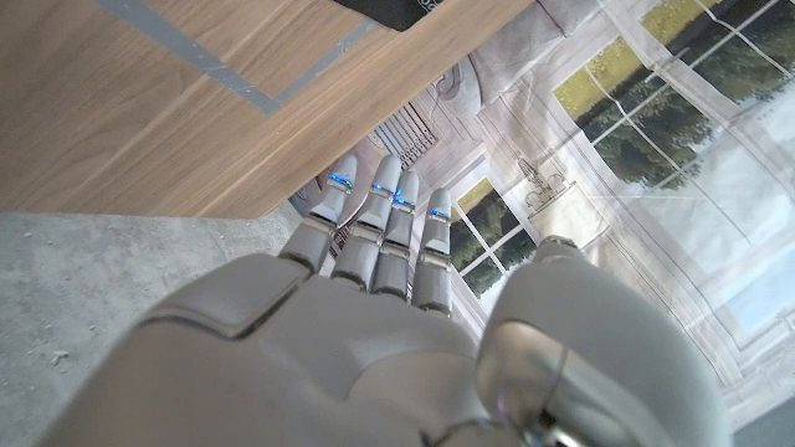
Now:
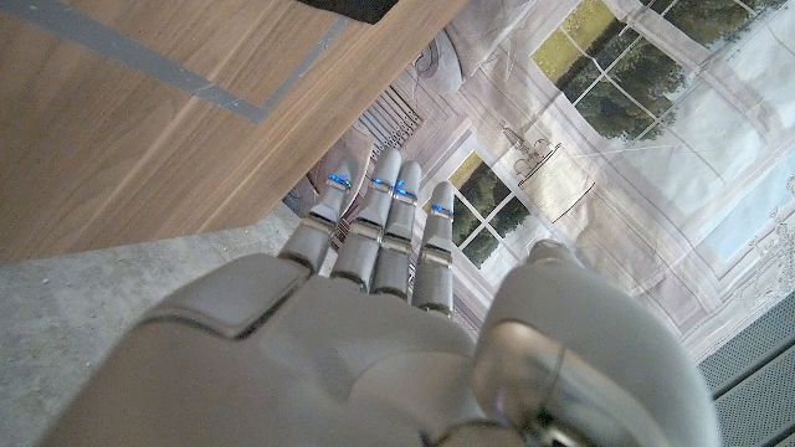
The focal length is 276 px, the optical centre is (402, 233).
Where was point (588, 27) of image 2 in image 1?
[613, 71]
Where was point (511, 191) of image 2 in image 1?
[519, 223]
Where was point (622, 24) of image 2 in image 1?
[649, 71]
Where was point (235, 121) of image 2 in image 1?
[245, 107]
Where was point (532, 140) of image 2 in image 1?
[546, 174]
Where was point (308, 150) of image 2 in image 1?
[319, 153]
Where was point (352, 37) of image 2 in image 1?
[374, 45]
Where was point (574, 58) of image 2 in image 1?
[597, 99]
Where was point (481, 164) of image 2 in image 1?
[491, 191]
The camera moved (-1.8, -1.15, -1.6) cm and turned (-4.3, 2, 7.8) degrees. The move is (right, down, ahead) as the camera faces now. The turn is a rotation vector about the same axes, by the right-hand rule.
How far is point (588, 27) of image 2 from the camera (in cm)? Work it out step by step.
In image 1: (613, 71)
Lens distortion: small, but non-square pixels can throw off triangulation
Estimated depth: about 54.0 cm
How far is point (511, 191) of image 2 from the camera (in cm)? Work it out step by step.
In image 1: (519, 223)
Lens distortion: small
Corrected for the turn = (519, 223) rotated by (4.3, -2, -7.8) degrees = (505, 187)
Parallax in x = 505 - 511 = -6 px, too small to triangulate
Estimated depth: about 61.1 cm
